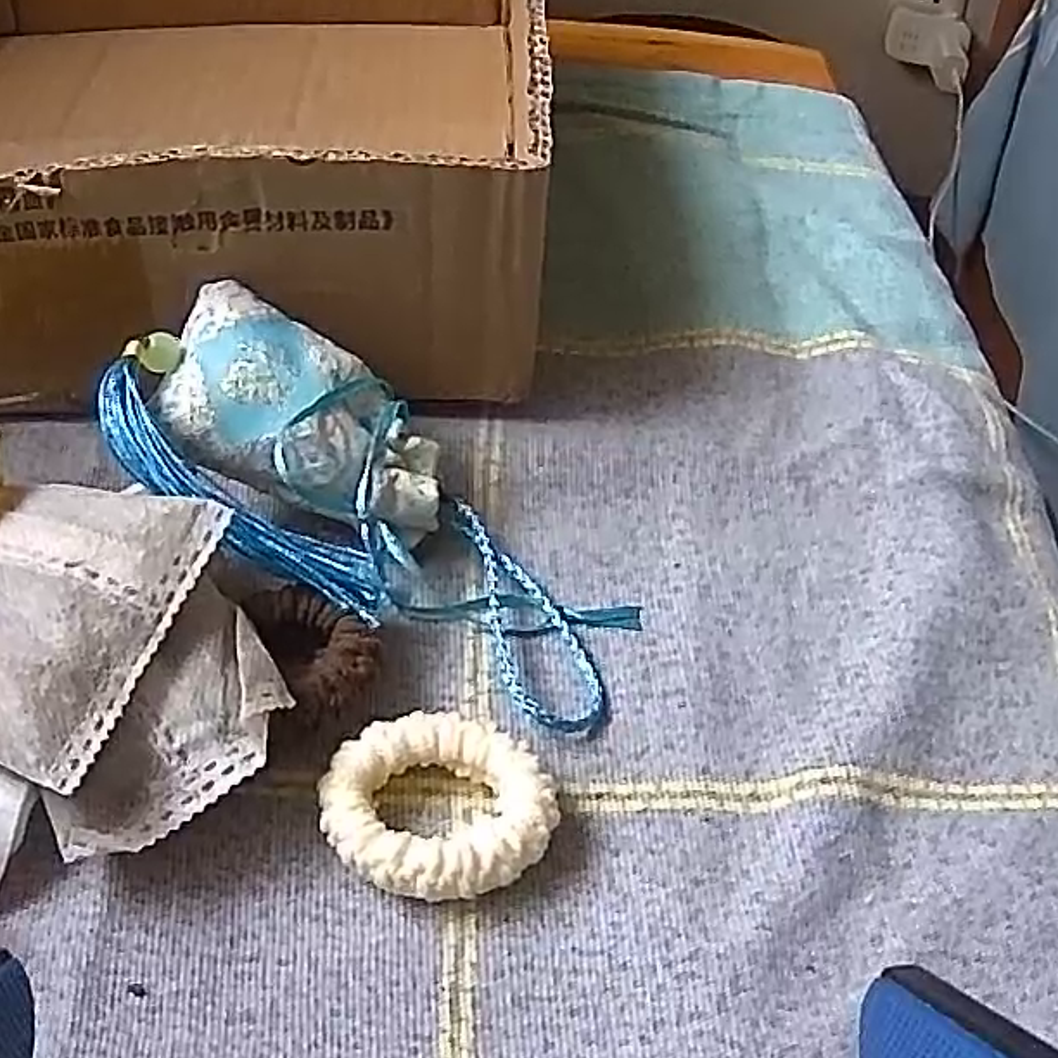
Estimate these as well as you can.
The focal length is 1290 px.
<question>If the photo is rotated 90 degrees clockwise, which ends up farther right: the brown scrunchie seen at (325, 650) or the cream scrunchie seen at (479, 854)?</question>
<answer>The brown scrunchie.</answer>
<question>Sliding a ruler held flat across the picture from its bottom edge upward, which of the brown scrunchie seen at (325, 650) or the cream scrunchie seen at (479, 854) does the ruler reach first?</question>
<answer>The cream scrunchie.</answer>
